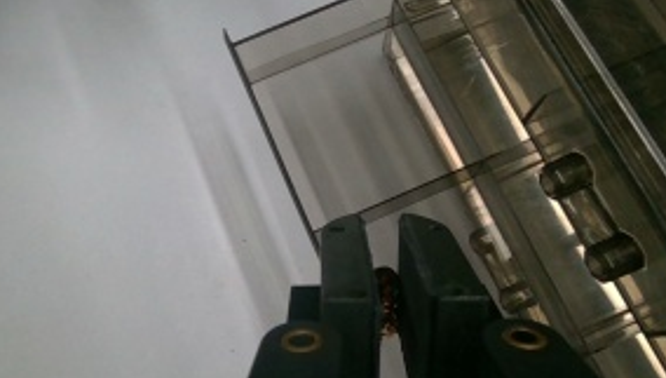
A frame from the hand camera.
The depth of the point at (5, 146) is 234 mm.
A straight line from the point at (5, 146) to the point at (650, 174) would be 253 mm long.
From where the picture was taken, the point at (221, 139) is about 237 mm away.
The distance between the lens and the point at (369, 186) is 230 mm.
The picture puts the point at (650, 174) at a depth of 121 mm.
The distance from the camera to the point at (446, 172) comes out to 232 mm.
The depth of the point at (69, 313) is 208 mm.
